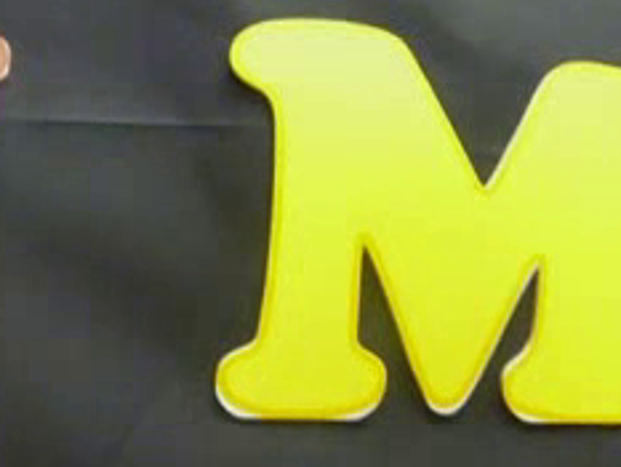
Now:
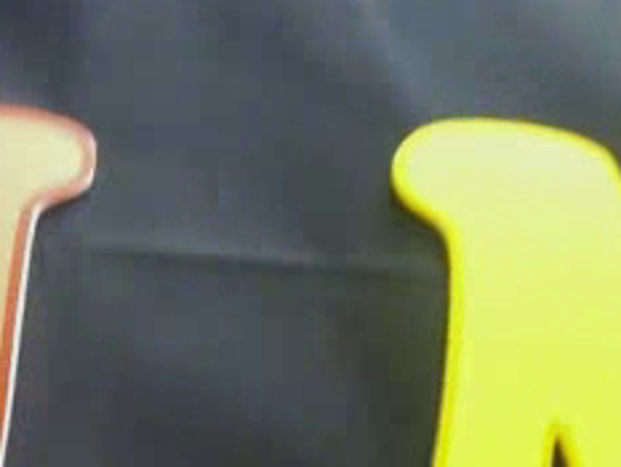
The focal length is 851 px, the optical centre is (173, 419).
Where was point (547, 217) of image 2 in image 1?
[351, 86]
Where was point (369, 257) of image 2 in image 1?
[218, 119]
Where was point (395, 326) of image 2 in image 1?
[240, 169]
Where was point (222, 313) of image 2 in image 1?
[105, 164]
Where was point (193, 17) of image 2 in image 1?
out of view
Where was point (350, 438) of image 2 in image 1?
[203, 252]
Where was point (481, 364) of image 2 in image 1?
[301, 195]
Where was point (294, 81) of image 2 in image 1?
out of view
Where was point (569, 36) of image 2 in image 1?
out of view
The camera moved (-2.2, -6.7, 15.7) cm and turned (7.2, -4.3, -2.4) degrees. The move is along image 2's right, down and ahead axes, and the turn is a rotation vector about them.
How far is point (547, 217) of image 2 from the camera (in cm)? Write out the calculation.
In image 1: (351, 86)
Lens distortion: too large to triangulate
Estimated depth ≈ 42.4 cm
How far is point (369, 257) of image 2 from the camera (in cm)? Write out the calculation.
In image 1: (218, 119)
Lens distortion: too large to triangulate
Estimated depth ≈ 42.8 cm
